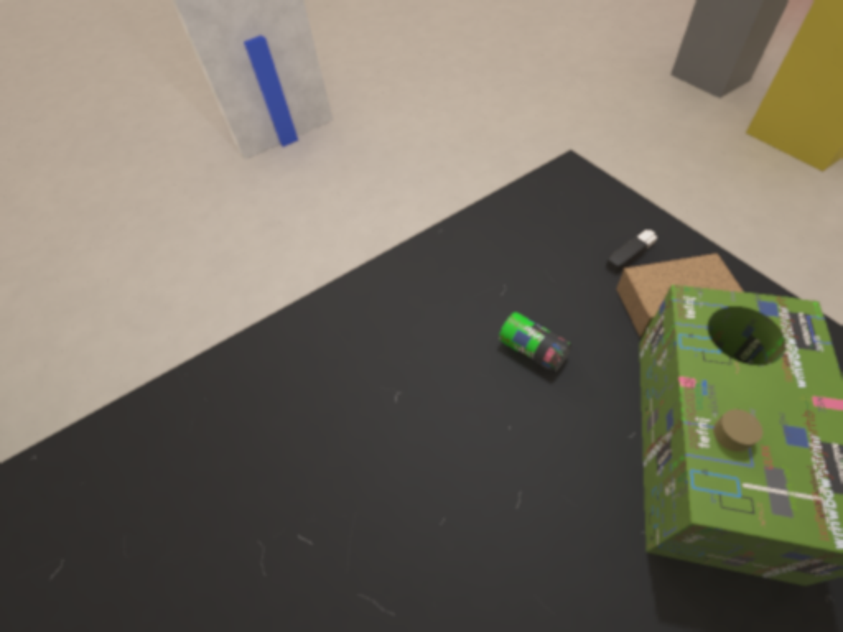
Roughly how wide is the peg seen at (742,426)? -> Around 0.8 in.
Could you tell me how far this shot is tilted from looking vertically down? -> Around 36 degrees.
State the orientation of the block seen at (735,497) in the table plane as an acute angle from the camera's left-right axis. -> Around 77 degrees.
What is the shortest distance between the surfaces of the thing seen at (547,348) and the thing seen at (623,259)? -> Around 3.8 in.
